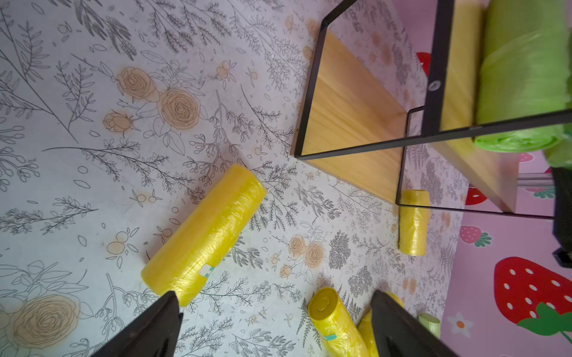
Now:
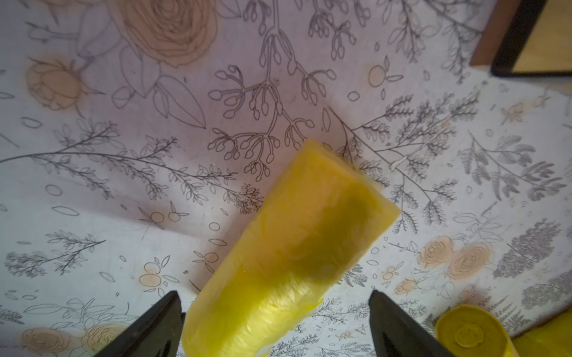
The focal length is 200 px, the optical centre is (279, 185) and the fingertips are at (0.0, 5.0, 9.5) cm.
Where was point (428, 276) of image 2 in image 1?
[296, 263]
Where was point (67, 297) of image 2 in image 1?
[32, 259]
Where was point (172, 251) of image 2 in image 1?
[142, 224]
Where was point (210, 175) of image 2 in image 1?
[180, 178]
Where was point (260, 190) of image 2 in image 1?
[205, 191]
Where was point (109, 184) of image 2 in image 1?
[120, 172]
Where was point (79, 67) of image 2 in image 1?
[133, 119]
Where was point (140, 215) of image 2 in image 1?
[131, 194]
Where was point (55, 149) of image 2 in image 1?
[99, 148]
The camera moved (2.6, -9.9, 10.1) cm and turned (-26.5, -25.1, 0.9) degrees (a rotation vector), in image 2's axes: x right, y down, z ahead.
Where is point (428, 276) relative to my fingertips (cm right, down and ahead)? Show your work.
Same point in image 1: (296, 263)
Lens distortion: small
With the camera's turn undone = (296, 263) rotated by (26.5, 25.1, -0.9) degrees = (392, 168)
Shift in y = 168 - 276 = -108 px
Pixels from centre = 168 - 185 = -17 px
Depth = (focal length * move down - pixels from centre * move ahead) / shift = (200 * (-9.9) - (-17) * 10.1) / (-108) = (-1980 - (-171.7)) / (-108) = -1808.3 / (-108) = 16.7 cm
Right of the camera: about 12.5 cm
Down from the camera: about 7.2 cm
From the fingertips = (right, down, depth) - fingertips = (12.5, 7.2, 16.7) - (0.0, 5.0, 9.5) = (12.5, 2.2, 7.2) cm
Between the fingers? no
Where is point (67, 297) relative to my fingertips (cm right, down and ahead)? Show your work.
Same point in image 1: (32, 259)
Lens distortion: small
With the camera's turn undone = (32, 259) rotated by (26.5, 25.1, -0.9) degrees = (188, 157)
Shift in y = 157 - 297 = -140 px
Pixels from centre = 157 - 185 = -28 px
Depth = (focal length * move down - pixels from centre * move ahead) / shift = (200 * (-9.9) - (-28) * 10.1) / (-140) = (-1980 - (-282.8)) / (-140) = -1697.2 / (-140) = 12.1 cm
Right of the camera: about -12.9 cm
Down from the camera: about 6.4 cm
From the fingertips = (right, down, depth) - fingertips = (-12.9, 6.4, 12.1) - (0.0, 5.0, 9.5) = (-12.9, 1.4, 2.6) cm
Between the fingers? no
